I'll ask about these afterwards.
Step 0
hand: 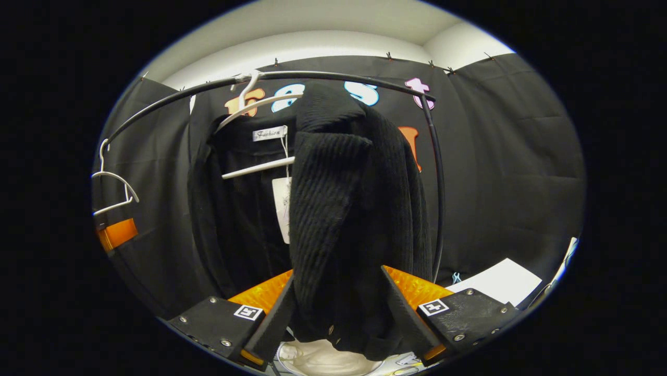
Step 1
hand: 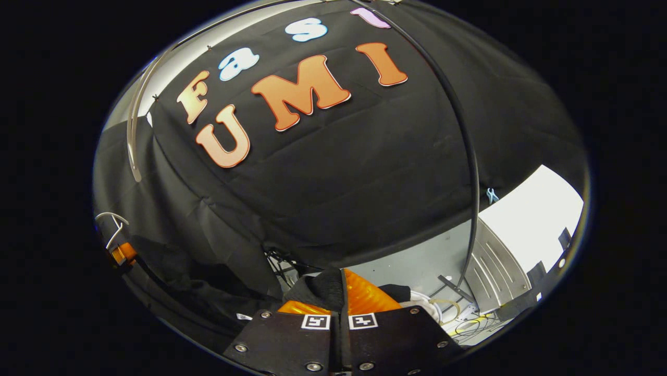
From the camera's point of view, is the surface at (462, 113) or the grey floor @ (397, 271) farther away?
The grey floor @ (397, 271).
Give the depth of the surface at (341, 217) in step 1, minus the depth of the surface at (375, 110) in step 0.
29.6 inches.
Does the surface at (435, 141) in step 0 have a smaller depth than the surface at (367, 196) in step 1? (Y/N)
Y.
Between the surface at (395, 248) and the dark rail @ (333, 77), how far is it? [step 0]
13.3 inches.
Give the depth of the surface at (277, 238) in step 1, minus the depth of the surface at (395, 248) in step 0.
32.5 inches.
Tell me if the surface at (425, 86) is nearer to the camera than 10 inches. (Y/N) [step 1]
N.
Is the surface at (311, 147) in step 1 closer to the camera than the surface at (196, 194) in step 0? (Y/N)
N.
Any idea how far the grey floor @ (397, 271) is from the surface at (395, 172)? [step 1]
29.6 inches.
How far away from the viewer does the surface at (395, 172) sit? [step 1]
30.2 inches.
